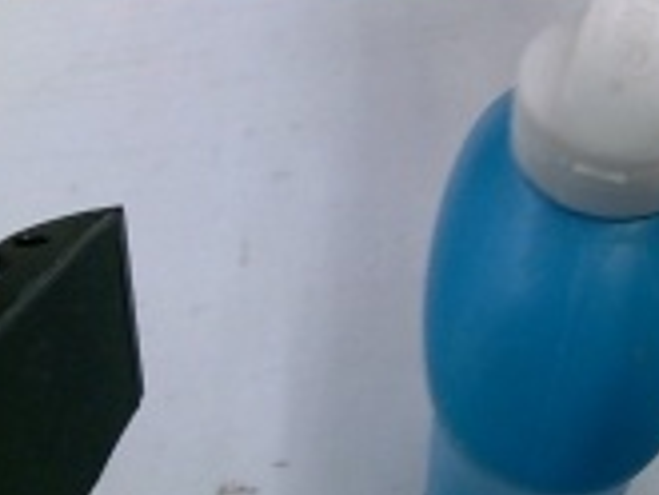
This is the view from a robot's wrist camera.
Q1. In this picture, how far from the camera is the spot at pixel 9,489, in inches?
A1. 3.0 inches

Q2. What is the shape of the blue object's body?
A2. Rounded, with curved sides.

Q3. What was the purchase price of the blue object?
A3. The photo does not show its price.

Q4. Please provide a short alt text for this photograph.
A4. A blue bottle with a white cap stands against a pale surface, with a dark gripper part at the left edge.

